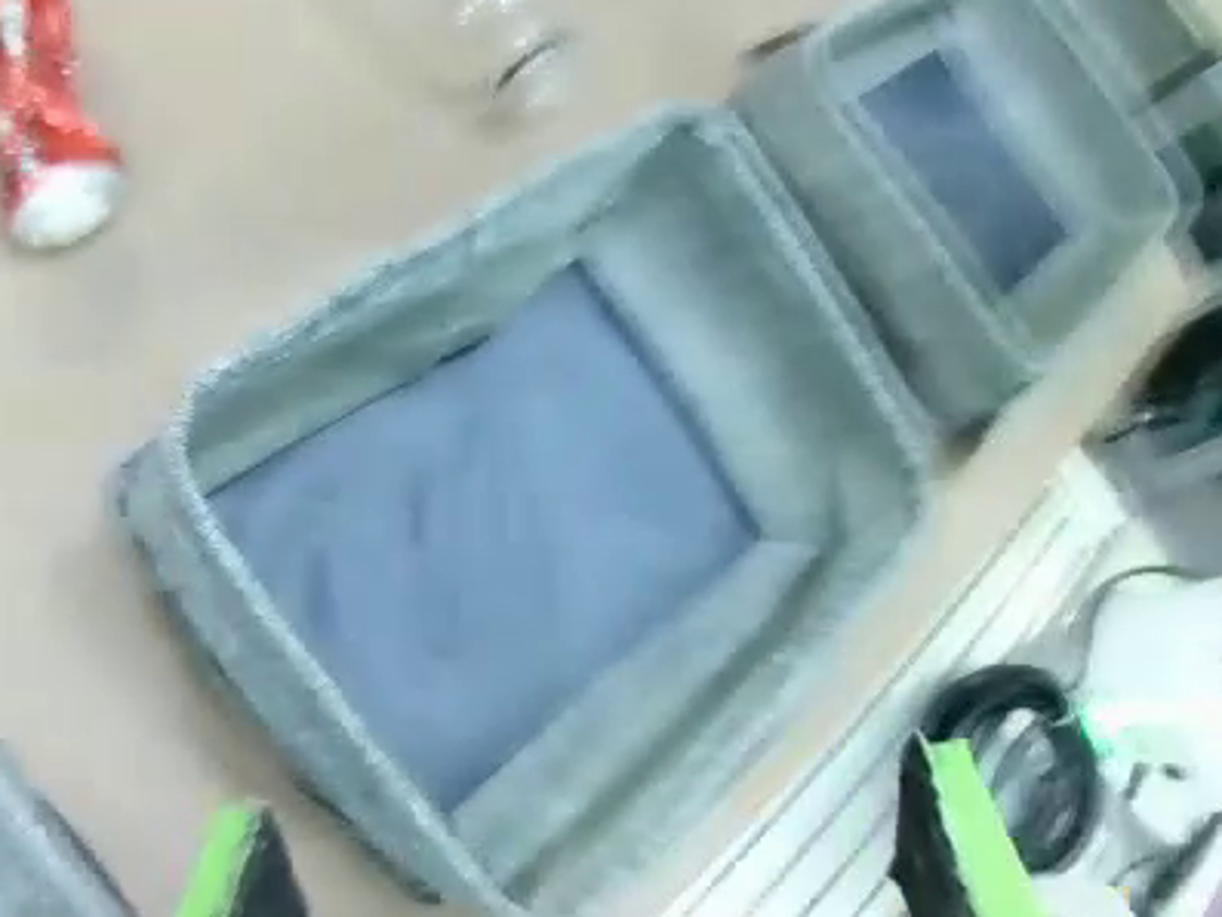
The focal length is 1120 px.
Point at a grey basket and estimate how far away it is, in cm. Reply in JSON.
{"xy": [672, 223], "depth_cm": 50.8}
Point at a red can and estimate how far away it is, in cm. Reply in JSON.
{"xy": [16, 29], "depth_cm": 40.3}
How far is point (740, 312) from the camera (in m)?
0.514
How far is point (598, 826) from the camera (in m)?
0.419
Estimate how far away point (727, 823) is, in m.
0.495
